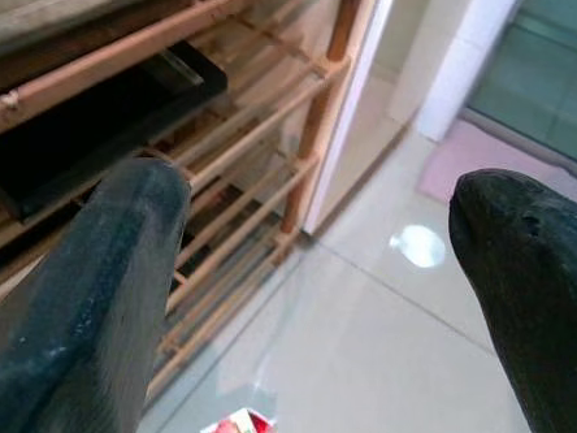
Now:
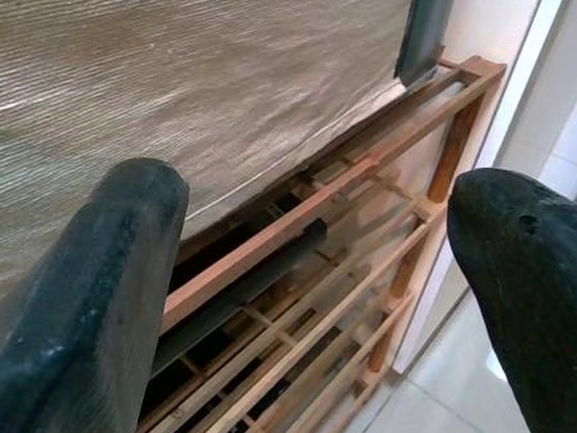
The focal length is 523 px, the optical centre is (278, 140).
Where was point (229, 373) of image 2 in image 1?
hidden
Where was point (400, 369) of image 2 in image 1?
[310, 231]
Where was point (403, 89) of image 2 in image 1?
out of view
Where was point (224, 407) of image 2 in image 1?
hidden
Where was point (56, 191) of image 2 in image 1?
out of view
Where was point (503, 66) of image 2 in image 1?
out of view
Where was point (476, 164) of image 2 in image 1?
[371, 24]
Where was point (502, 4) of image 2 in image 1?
out of view
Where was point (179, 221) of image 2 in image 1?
on the gripper
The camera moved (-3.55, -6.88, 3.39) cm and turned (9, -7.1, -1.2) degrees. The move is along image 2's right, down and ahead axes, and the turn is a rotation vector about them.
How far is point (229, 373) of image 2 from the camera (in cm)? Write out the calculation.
In image 1: hidden, so can't triangulate
Depth ≈ 42.7 cm
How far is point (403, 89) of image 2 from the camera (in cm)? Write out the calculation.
In image 1: out of view, so can't triangulate
Depth ≈ 39.9 cm
